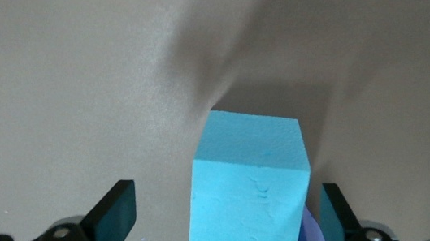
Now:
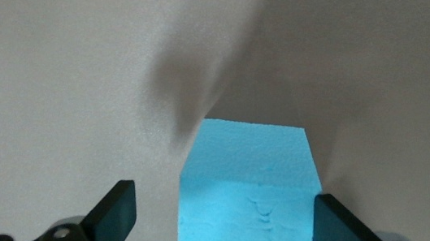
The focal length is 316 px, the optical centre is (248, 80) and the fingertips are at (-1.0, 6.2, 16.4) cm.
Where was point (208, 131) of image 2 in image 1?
[214, 122]
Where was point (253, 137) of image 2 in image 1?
[253, 127]
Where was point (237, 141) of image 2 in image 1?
[240, 130]
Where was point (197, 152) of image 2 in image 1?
[206, 139]
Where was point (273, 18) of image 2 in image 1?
[270, 23]
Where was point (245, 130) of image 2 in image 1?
[246, 120]
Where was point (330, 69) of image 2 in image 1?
[319, 68]
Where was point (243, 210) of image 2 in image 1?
[245, 187]
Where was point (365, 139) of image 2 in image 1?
[350, 129]
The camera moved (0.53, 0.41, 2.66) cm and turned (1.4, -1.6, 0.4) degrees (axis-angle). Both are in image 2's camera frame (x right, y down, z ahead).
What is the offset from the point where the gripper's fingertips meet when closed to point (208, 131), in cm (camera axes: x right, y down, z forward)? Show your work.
Same point in image 1: (214, 122)
Lens distortion: small
With the camera's turn undone = (214, 122) rotated by (-1.4, 1.6, -0.4) degrees = (223, 130)
Shift in x = 223 - 208 = 15 px
Pixels from centre = 223 - 248 = -25 px
Depth = (focal length * move right - pixels from centre * move ahead) / shift = (316 * 0.53 - (-25) * 2.66) / 15 = (167.48 - (-66.5)) / 15 = 233.98 / 15 = 15.6 cm
Right of the camera = (x - centre x) * depth / focal length = (208 - 248) * 15.6 / 316 = -2.0 cm
Down from the camera = (y - centre y) * depth / focal length = (131 - 80) * 15.6 / 316 = 2.5 cm
From the fingertips = (right, down, depth) - fingertips = (-2.0, 2.5, 15.6) - (-1.0, 6.2, 16.4) = (-1.0, -3.7, -0.8) cm
Would closing now pinch that exact spot? no
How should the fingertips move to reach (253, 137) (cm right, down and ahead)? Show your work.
Same point in image 1: (253, 127)
Lens distortion: small
With the camera's turn undone = (253, 127) rotated by (-1.4, 1.6, -0.4) degrees = (262, 135)
Shift in x = 262 - 253 = 9 px, too small to triangulate
Depth ≈ 16.4 cm
Right of the camera = (x - centre x) * depth / focal length = (253 - 248) * 16.4 / 316 = 0.3 cm
Down from the camera = (y - centre y) * depth / focal length = (137 - 80) * 16.4 / 316 = 3.0 cm
From the fingertips = (right, down, depth) - fingertips = (0.3, 3.0, 16.4) - (-1.0, 6.2, 16.4) = (1.3, -3.2, 0.0) cm
Would closing now pinch that exact spot? no
